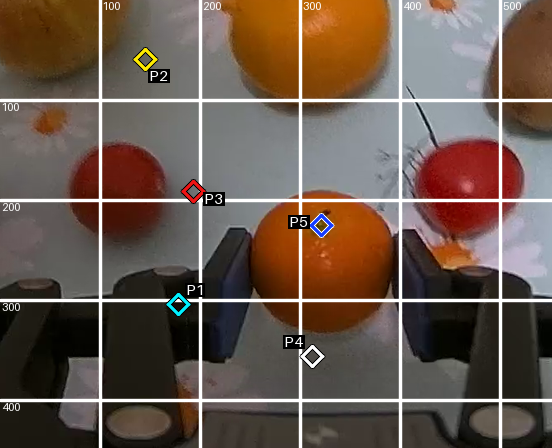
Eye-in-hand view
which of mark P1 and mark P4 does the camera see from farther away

mark P4

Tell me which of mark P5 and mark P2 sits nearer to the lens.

mark P5

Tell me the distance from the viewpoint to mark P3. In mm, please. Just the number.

216

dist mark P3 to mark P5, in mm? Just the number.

92

